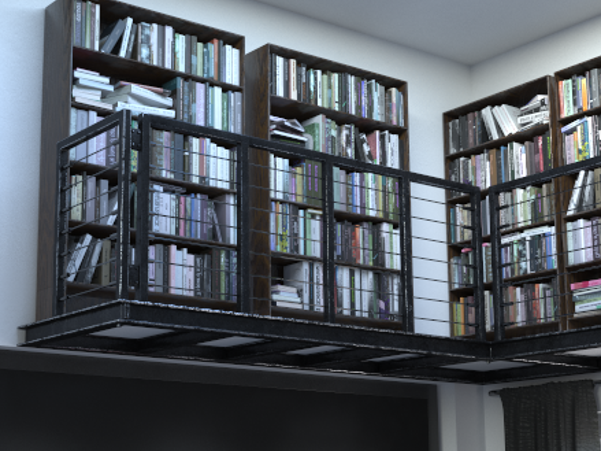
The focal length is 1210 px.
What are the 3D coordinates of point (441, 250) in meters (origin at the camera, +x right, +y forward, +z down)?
(0.88, 7.59, 0.16)

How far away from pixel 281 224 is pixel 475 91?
2174 mm

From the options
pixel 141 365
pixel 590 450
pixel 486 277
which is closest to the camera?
pixel 141 365

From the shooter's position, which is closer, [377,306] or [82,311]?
[82,311]

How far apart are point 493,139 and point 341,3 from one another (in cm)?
127

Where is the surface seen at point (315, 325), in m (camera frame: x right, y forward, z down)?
(0.07, 5.63, 0.46)

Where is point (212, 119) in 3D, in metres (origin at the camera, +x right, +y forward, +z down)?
(-0.46, 6.31, -0.55)

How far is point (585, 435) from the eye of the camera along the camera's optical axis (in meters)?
6.81

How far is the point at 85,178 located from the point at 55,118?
0.58m

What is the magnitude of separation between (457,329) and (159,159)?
240 cm

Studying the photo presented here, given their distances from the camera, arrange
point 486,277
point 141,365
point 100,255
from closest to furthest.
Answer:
point 100,255 < point 141,365 < point 486,277

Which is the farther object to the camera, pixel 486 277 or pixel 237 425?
pixel 486 277

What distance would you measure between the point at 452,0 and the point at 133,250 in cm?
249

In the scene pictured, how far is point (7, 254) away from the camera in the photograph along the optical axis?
5726 millimetres

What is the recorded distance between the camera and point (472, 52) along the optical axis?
7.85m

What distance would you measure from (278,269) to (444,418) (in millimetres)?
1572

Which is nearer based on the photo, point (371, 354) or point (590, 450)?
point (371, 354)

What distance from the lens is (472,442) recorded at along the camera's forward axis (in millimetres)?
7454

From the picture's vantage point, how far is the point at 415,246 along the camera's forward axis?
745cm

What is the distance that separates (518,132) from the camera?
7.28 m

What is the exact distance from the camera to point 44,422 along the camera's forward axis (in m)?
5.80

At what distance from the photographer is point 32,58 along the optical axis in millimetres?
6010

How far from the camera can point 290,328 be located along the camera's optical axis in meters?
5.54
